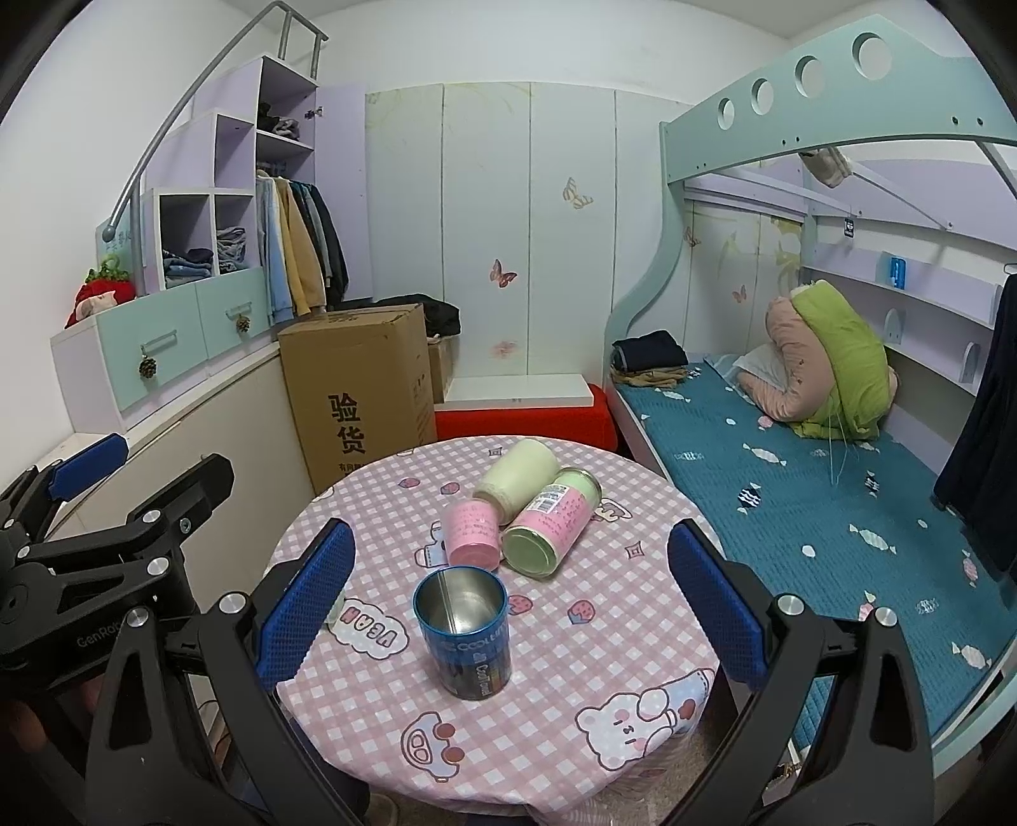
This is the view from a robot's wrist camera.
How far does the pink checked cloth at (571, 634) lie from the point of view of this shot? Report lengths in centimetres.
32.7 centimetres
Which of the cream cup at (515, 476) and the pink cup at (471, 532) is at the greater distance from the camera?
the cream cup
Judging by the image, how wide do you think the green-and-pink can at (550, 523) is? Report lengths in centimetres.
6.6 centimetres
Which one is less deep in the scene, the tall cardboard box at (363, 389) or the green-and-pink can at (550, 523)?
the green-and-pink can
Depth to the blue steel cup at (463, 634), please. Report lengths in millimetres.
222 millimetres
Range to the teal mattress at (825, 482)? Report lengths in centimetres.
90.2 centimetres
